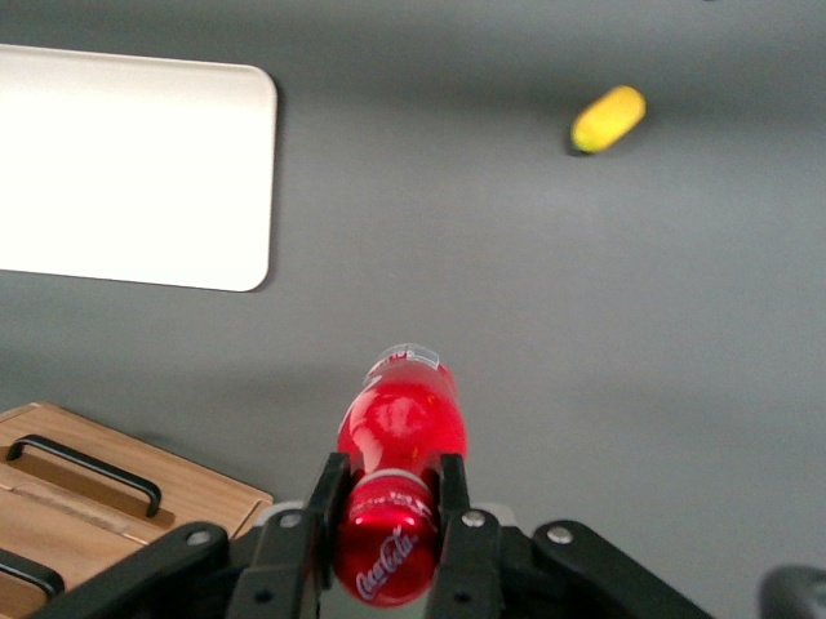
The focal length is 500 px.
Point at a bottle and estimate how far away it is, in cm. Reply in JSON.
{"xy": [403, 422], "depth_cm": 16.3}
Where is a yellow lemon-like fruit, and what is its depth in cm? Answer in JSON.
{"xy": [617, 110], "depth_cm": 53.6}
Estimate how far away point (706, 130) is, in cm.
58.2
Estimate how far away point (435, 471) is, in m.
0.146
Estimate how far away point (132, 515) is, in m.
0.520
